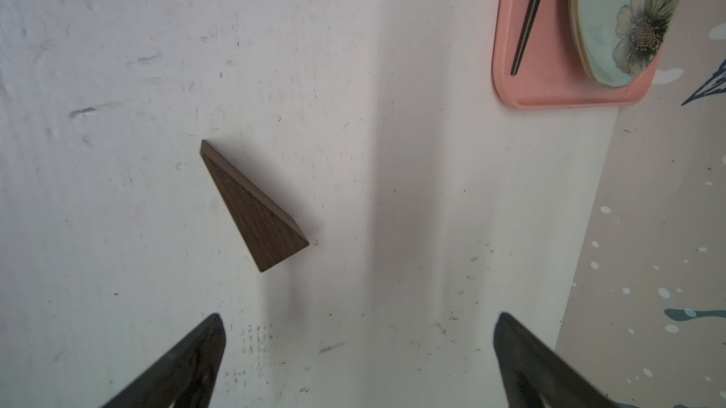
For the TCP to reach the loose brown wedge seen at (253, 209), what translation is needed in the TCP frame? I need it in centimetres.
Left 4.8 cm; up 2.1 cm; forward 3.8 cm

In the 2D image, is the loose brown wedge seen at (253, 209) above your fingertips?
Yes

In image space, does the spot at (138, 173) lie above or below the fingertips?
Above

